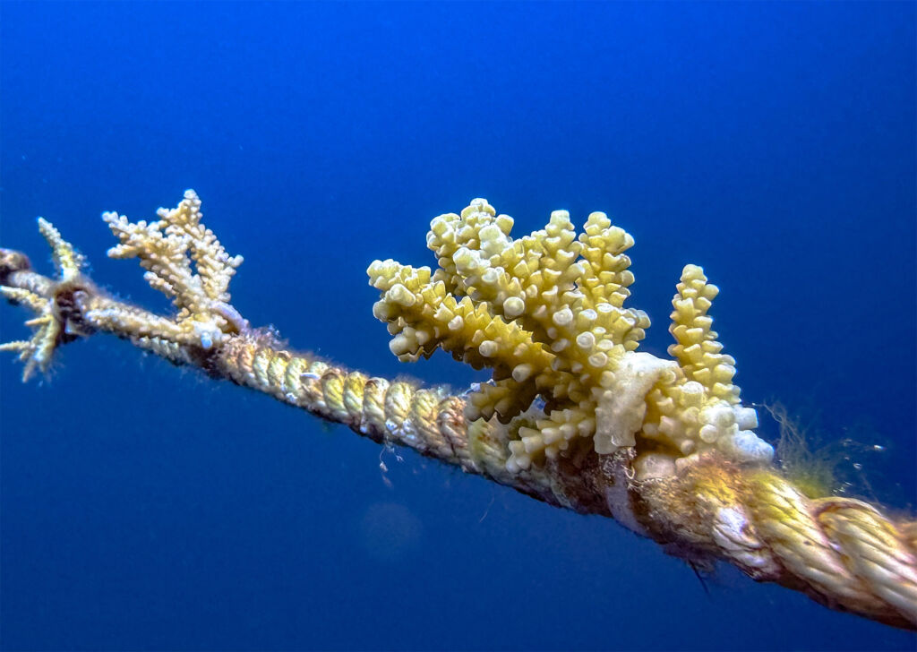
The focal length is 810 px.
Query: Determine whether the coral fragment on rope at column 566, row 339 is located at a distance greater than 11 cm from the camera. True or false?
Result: True
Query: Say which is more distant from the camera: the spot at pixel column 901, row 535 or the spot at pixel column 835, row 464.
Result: The spot at pixel column 835, row 464
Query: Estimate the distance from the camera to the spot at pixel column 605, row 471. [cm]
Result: 18.6 cm
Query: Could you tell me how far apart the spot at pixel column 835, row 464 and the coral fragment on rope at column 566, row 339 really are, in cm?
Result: 6.3 cm
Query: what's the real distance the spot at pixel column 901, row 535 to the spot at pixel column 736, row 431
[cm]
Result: 3.9 cm
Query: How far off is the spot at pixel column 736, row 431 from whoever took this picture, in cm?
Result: 17.4 cm
